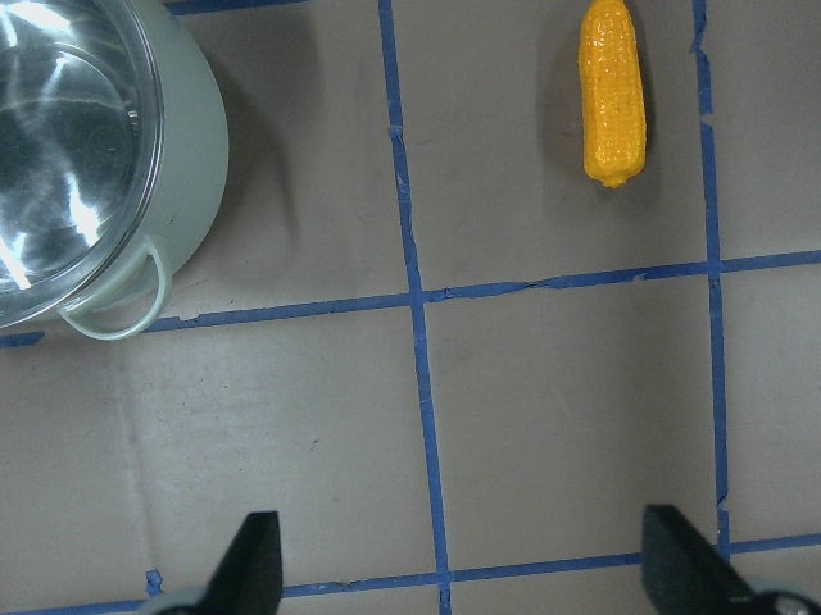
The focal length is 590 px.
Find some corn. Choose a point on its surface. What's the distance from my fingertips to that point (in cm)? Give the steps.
Where the fingertips would meet: pixel (458, 526), depth ≈ 16.0 cm
Corn: pixel (613, 89), depth ≈ 41.3 cm
Ahead = object depth − fingertip depth = 41.3 − 16.0 = 25.3 cm
Right of the fingertips ≈ 12.6 cm
Down from the fingertips ≈ -21.0 cm
Distance = √(ahead² + right² + down²) = √(25.3² + 12.6² + (-21.0)²) = 35.2 cm
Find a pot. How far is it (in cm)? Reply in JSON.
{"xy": [193, 141], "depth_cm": 36.1}
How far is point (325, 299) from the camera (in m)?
0.47
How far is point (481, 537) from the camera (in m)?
0.49
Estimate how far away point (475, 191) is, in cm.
45.9
